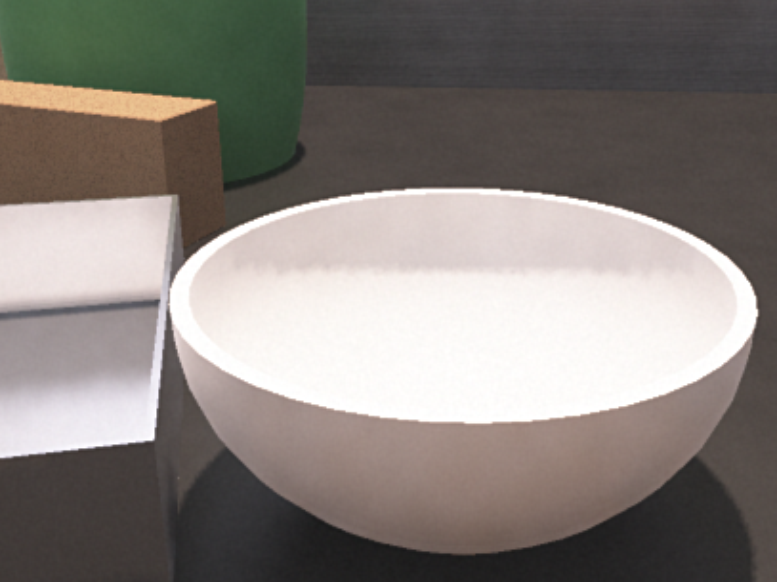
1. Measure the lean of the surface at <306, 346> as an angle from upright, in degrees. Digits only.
39
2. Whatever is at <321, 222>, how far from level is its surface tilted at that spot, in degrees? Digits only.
87
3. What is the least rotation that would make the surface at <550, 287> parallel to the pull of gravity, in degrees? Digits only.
29
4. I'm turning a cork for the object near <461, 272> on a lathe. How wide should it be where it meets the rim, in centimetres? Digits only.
15.5
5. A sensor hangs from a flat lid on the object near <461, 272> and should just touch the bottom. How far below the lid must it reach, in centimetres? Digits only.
6.7
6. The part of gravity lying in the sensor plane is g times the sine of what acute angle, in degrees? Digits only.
66
